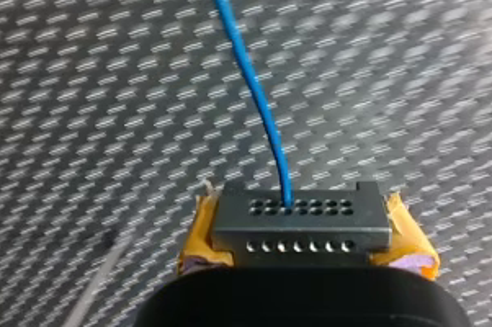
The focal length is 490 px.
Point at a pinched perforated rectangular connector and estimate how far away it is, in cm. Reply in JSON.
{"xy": [326, 232], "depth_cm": 12.1}
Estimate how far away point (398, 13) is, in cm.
27.2
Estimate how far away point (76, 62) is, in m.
0.31
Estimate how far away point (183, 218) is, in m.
0.36
